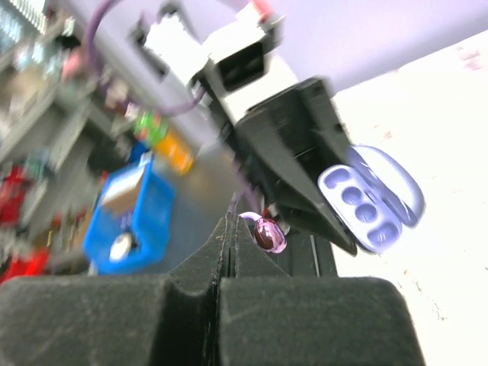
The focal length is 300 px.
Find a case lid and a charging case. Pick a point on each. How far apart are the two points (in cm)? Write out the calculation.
Case lid: at (382, 171), depth ≈ 16.9 cm
Charging case: at (374, 194), depth ≈ 17.9 cm
Difference across the image ≈ 1.3 cm
Depth difference = 17.9 - 16.9 = 1.0 cm
Total distance = √(difference across the image² + depth difference²) = √(1.3² + 1.0²) = 1.6 cm
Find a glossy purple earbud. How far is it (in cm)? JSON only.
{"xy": [270, 238], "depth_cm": 13.9}
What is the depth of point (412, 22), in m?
0.64
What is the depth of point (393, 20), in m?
0.64
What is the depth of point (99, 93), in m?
2.44
